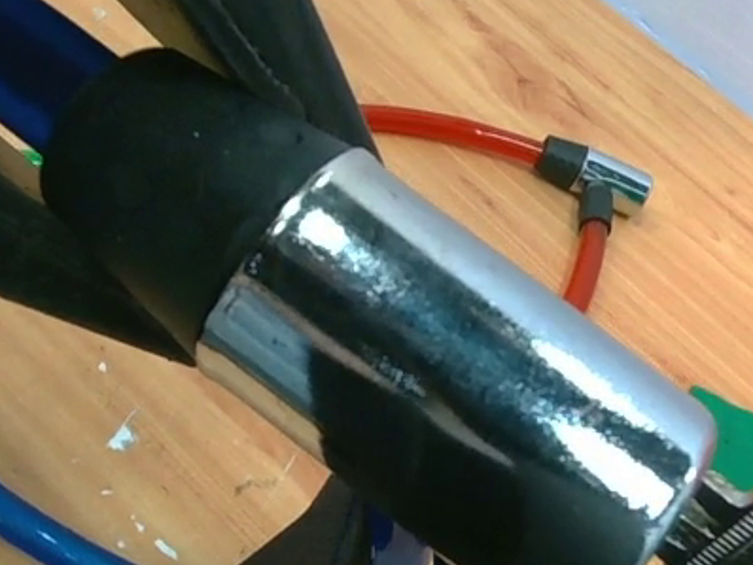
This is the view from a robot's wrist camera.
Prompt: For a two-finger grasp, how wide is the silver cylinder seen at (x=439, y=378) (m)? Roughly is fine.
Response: 0.03 meters

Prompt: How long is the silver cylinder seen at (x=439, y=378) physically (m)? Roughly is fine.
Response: 0.05 meters

